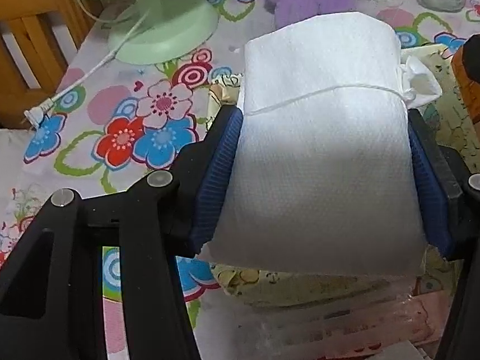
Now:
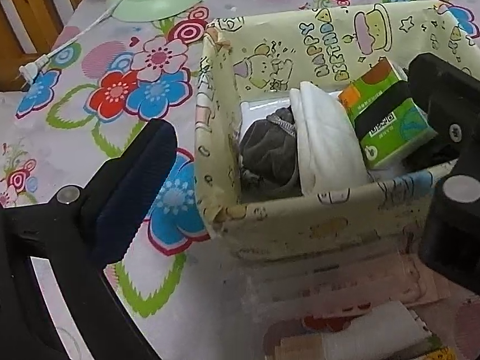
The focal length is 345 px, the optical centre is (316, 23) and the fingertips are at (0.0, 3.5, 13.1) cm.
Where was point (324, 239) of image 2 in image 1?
[334, 291]
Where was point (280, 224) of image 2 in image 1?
[292, 284]
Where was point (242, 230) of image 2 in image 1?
[255, 290]
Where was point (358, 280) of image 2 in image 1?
[369, 323]
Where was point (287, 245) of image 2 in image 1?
[299, 300]
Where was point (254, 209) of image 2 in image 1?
[266, 274]
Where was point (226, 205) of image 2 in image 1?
[238, 268]
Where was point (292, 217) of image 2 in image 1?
[303, 279]
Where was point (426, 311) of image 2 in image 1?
[433, 348]
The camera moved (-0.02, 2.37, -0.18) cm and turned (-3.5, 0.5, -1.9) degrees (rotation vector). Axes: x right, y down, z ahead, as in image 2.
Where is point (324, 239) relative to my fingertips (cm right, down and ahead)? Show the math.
Match in image 1: (334, 291)
Lens distortion: too large to triangulate
Estimated depth ~ 16.2 cm
Right of the camera ~ 0.4 cm
Down from the camera ~ 11.8 cm
Offset = (right, down, depth) - fingertips = (0.4, 11.8, 16.2) - (0.0, 3.5, 13.1) = (0.4, 8.3, 3.1) cm
Between the fingers? no
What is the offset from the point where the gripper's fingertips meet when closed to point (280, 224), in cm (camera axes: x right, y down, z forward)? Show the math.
Match in image 1: (292, 284)
Lens distortion: too large to triangulate
Estimated depth ~ 13.7 cm
Right of the camera ~ -1.6 cm
Down from the camera ~ 9.1 cm
Offset = (right, down, depth) - fingertips = (-1.6, 9.1, 13.7) - (0.0, 3.5, 13.1) = (-1.6, 5.6, 0.6) cm
Between the fingers? no
